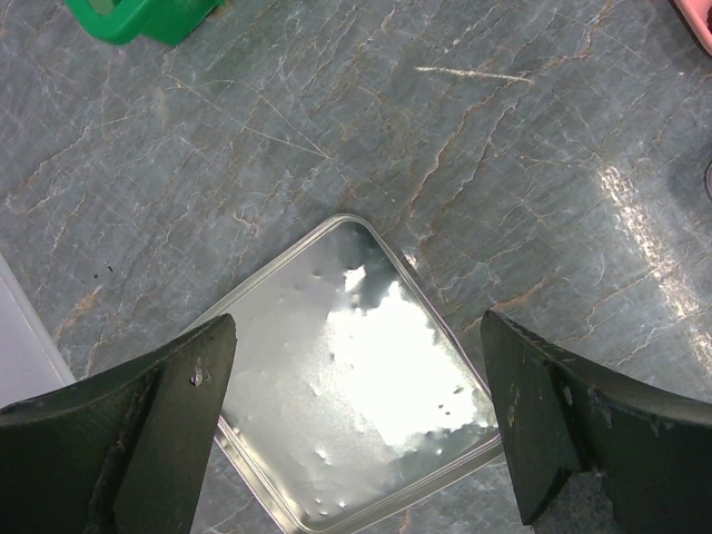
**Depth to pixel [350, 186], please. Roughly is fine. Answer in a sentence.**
Along the camera's viewing axis, pixel [350, 186] is 28 cm out.

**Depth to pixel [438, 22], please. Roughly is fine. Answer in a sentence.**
Along the camera's viewing axis, pixel [438, 22] is 25 cm out.

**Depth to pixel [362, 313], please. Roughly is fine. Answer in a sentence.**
Along the camera's viewing axis, pixel [362, 313] is 29 cm out.

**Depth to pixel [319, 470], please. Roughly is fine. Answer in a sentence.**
Along the camera's viewing axis, pixel [319, 470] is 31 cm out.

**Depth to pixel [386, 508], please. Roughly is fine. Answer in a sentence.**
Along the camera's viewing axis, pixel [386, 508] is 31 cm out.

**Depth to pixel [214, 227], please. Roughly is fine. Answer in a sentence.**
Along the camera's viewing axis, pixel [214, 227] is 30 cm out.

